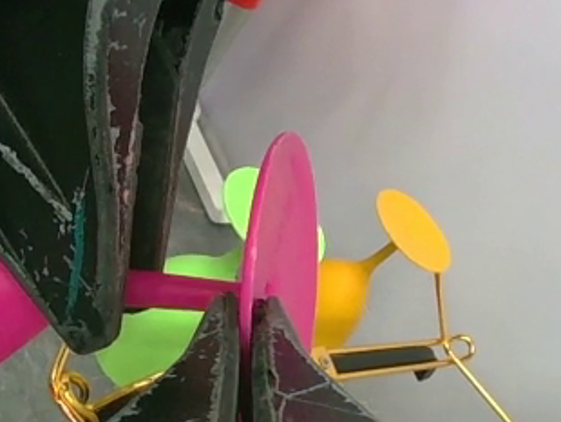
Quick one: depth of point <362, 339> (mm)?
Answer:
roughly 777 millimeters
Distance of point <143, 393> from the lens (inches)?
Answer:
roughly 3.6 inches
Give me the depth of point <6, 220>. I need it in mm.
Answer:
roughly 149 millimeters
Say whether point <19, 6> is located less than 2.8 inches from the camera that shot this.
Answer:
no
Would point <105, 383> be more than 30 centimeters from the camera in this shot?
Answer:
yes
